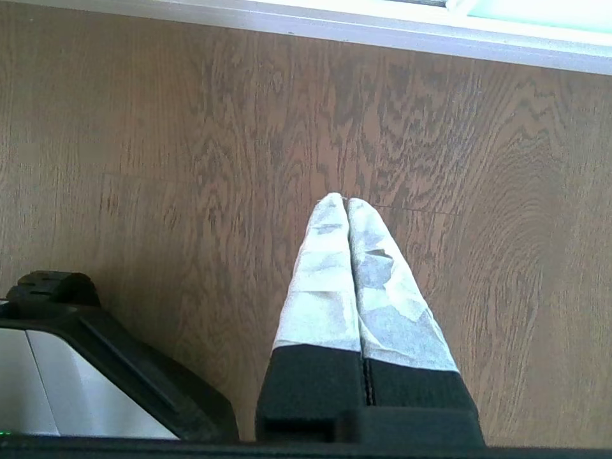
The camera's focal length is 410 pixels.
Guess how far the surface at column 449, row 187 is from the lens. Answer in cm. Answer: Its depth is about 58 cm.
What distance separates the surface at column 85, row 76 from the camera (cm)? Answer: Looks like 57 cm.
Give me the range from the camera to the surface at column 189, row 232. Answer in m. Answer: Its depth is about 0.58 m.
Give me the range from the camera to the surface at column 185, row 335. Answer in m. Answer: The camera is 0.60 m from the surface at column 185, row 335.
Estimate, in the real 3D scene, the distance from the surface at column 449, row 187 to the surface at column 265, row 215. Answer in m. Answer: It's about 0.26 m.
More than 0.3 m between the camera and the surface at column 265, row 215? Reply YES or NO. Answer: YES.
